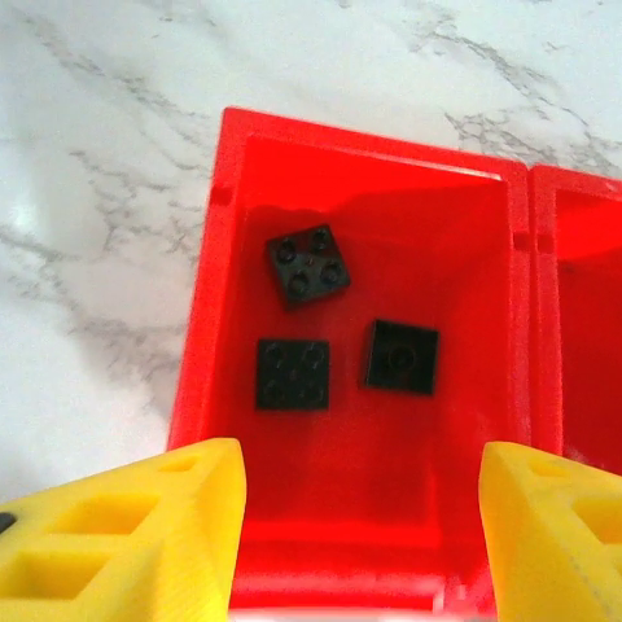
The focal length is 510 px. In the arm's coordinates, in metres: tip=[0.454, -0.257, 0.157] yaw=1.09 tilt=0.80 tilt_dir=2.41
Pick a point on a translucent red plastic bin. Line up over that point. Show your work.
Translucent red plastic bin: pixel (362, 515)
Where the gripper would land: (287, 449)
Gap right in the picture ≈ 0.035 m
Gap up in the picture ≈ -0.029 m
Picture right, in the arm's axes = (cos(yaw), sin(yaw)) = (cos(1.09), sin(1.09)) = (0.462, 0.887)
Picture up, in the arm's axes = (-sin(yaw), cos(yaw)) = (-0.887, 0.462)
Move = gap right * picture right + gap up * picture up = 0.035 * (0.462, 0.887) + (-0.029) * (-0.887, 0.462) = (0.042, 0.018) m
New position = tip + move = (0.454, -0.257) + (0.042, 0.018) = (0.496, -0.239) m
Distance to move = sqrt(0.042^2 + 0.018^2) = 0.046 m
Lined up already (within 0.02 m)? 0.046 >= 0.02, so no
